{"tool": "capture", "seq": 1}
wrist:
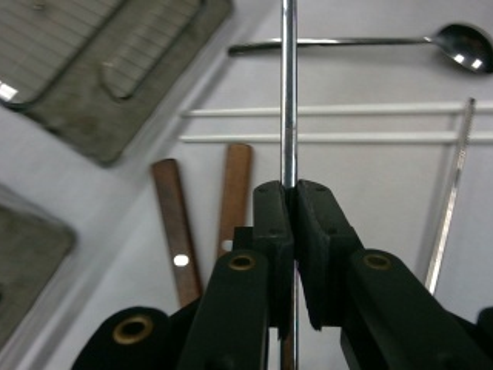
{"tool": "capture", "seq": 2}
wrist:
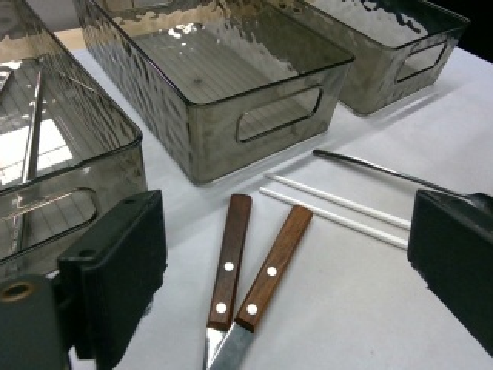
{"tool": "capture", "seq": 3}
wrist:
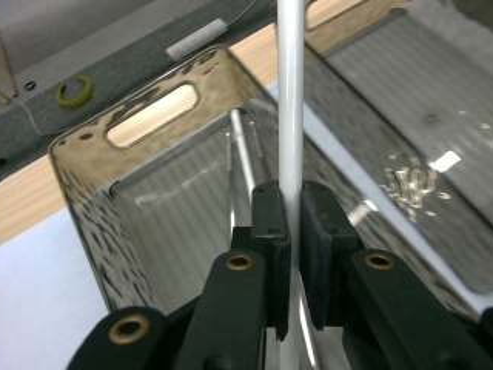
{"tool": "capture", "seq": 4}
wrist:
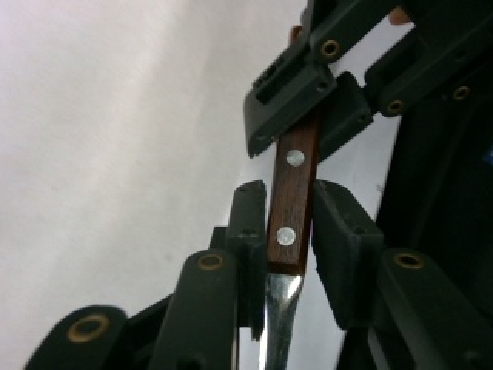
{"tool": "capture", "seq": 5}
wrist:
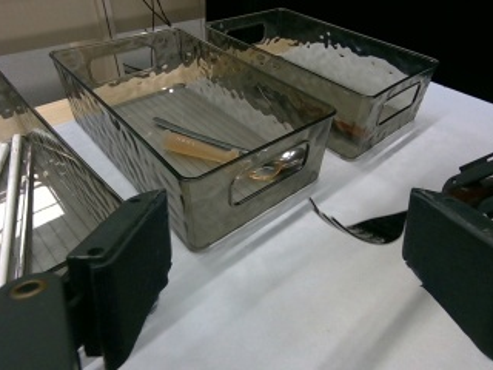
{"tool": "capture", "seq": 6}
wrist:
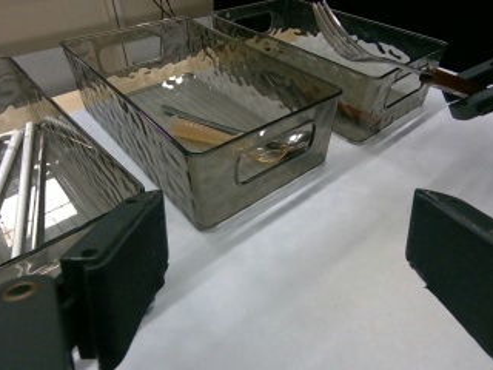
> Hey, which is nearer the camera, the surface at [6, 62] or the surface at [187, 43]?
the surface at [6, 62]
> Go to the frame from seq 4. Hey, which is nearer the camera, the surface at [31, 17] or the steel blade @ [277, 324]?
the steel blade @ [277, 324]
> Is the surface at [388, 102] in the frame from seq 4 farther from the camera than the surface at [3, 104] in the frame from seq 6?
no
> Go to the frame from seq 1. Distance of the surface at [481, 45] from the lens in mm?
around 202 mm
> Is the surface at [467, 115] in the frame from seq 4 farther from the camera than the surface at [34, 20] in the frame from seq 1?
no
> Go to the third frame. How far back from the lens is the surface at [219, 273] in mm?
around 66 mm
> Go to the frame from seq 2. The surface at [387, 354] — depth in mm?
around 191 mm
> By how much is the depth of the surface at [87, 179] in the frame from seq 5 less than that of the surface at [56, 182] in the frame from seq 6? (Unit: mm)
75 mm
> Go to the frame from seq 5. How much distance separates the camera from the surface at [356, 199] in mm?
around 312 mm
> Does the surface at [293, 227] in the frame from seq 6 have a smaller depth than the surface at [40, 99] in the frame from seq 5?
yes
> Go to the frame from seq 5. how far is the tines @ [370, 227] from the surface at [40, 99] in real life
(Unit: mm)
around 1922 mm
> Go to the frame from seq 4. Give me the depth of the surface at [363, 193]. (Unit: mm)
around 163 mm
